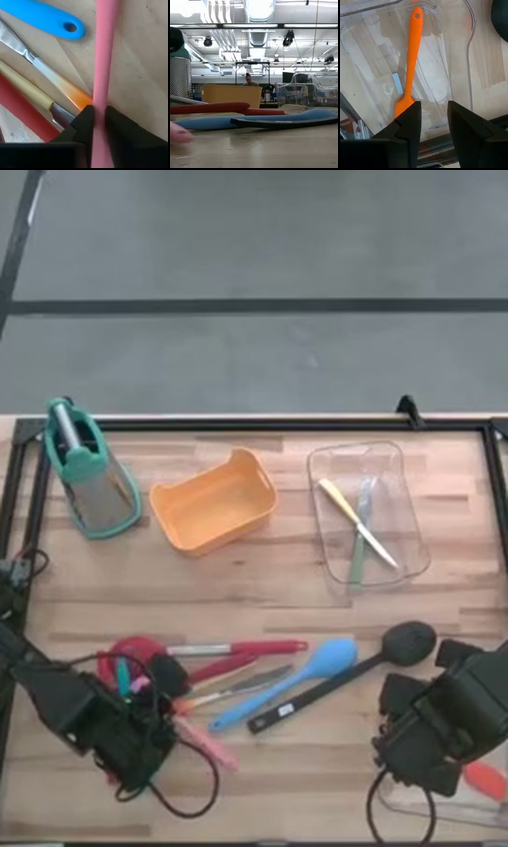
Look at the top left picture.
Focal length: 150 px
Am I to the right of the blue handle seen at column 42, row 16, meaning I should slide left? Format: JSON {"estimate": true}
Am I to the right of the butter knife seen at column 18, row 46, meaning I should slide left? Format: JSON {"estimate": true}
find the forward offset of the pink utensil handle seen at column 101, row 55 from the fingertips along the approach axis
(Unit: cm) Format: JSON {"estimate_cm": 2.3}
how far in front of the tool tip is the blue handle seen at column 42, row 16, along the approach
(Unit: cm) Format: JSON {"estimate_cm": 4.7}
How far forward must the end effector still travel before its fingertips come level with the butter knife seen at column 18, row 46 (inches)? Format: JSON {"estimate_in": 2.5}
